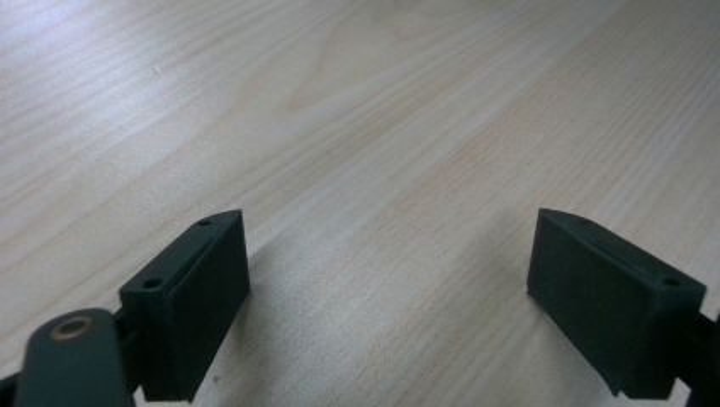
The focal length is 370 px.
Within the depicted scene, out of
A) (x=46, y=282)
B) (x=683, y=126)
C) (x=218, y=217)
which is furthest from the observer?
(x=683, y=126)

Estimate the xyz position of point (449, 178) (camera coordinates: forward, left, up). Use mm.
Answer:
(123, -30, 8)

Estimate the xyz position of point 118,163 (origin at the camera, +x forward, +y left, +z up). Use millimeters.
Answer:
(125, 83, 14)

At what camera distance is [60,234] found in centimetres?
11.2

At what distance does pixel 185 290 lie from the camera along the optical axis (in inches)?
2.52

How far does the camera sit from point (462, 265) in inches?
4.26

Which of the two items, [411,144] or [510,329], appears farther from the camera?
[411,144]

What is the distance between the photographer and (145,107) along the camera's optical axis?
138 mm

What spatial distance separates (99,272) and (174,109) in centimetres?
6.4

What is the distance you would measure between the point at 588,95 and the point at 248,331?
148 mm

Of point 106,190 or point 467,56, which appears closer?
point 106,190

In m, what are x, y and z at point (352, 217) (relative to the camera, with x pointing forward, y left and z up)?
(0.116, 0.002, -0.004)

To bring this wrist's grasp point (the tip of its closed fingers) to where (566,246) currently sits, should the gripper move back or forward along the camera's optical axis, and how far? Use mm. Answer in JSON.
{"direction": "back", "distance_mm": 36}

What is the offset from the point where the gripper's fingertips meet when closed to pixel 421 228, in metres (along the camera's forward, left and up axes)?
(0.001, -0.010, 0.000)

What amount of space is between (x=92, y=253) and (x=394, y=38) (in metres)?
0.137

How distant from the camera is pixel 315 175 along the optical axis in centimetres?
12.3

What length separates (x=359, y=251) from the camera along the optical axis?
0.110 meters

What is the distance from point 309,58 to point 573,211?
0.114 m

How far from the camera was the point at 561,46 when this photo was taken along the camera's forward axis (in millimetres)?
156

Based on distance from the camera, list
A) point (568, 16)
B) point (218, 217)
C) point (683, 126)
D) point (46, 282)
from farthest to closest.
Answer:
point (568, 16) > point (683, 126) > point (46, 282) > point (218, 217)

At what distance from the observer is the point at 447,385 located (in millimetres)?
92

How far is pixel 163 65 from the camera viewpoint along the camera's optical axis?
14.9cm

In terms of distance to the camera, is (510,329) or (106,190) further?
(106,190)

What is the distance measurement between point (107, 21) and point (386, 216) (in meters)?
0.154

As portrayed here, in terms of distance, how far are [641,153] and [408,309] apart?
0.101 meters

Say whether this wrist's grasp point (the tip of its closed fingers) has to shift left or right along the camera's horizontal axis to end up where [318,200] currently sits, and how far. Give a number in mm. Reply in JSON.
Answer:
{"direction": "left", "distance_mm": 23}

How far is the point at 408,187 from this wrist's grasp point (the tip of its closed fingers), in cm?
1.6
